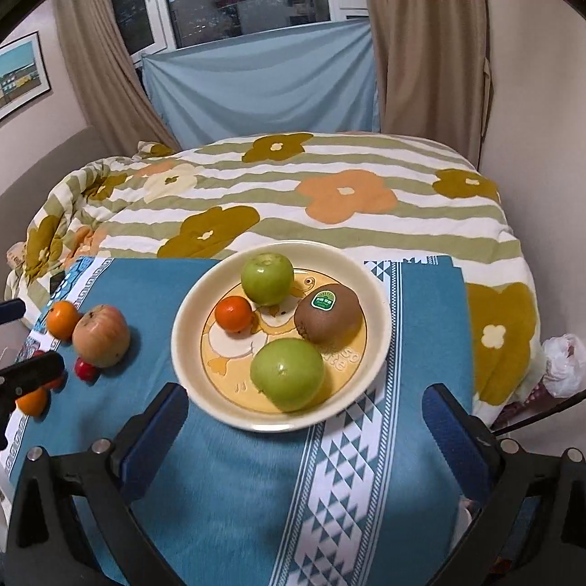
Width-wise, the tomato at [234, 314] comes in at 0.04 m.
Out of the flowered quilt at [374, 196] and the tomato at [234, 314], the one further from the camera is the flowered quilt.
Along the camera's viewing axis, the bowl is 0.25 m out.
